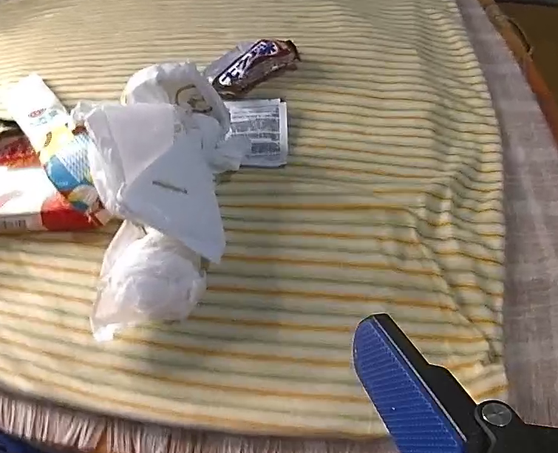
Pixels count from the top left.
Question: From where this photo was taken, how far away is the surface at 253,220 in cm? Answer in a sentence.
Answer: I'd say 27.3cm.

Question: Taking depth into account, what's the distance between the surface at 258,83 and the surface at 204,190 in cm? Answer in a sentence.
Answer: That's roughly 12.8cm.

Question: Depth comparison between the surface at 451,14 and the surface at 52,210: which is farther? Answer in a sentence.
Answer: The surface at 451,14 is further.

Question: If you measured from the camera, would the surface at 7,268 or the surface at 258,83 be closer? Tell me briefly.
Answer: Looks like the surface at 7,268.

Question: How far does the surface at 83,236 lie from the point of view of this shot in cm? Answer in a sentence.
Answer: I'd estimate 26.7cm.

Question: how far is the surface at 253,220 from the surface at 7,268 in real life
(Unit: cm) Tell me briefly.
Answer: Roughly 16.3cm in a straight line.

